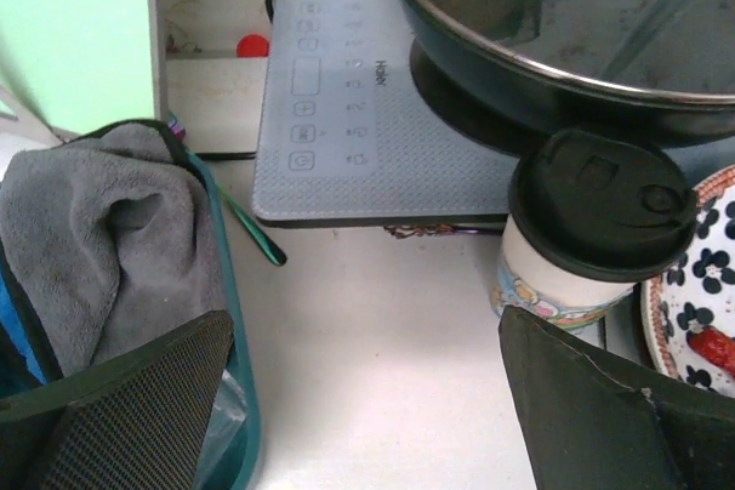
Q: Between the teal basket at (228, 486) and the image centre, which has the larger pixel x-coordinate, the object or the centre?
A: The centre
Q: If the image were flipped top to bottom before planning, on which side, left or right, would the teal basket at (228, 486) appear?
A: Left
